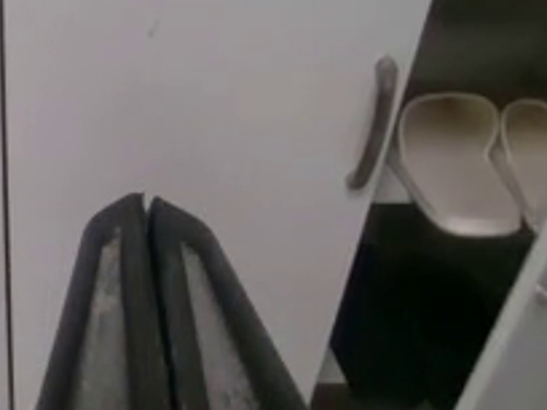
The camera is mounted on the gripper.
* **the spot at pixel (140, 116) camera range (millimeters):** 502
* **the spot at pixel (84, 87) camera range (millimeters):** 480
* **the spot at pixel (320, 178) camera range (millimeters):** 565
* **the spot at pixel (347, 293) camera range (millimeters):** 859
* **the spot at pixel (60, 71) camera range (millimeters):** 470
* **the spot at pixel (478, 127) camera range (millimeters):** 719
